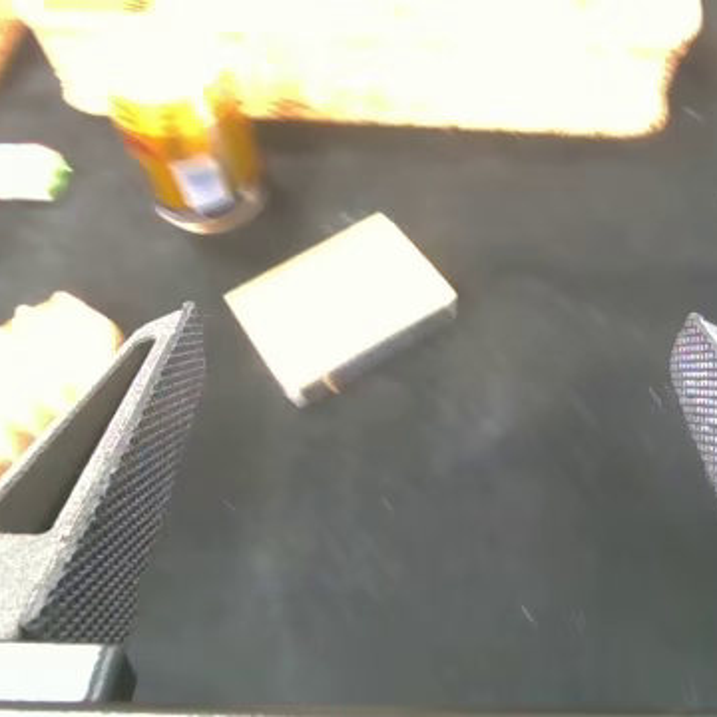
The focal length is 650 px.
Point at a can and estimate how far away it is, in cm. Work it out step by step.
Position in the image: (184, 126)
Edge pixels: (157, 74), (233, 226)
Apparent size = sqrt((233 - 157)^2 + (226 - 74)^2) = 170 px
Actual size ≈ 9.0 cm
Distance from the camera = focal length * actual size / apparent size = 650 * 9.0 / 170 = 34.4 cm
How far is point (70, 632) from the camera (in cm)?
7.7
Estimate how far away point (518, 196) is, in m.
0.375
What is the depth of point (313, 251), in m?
0.331
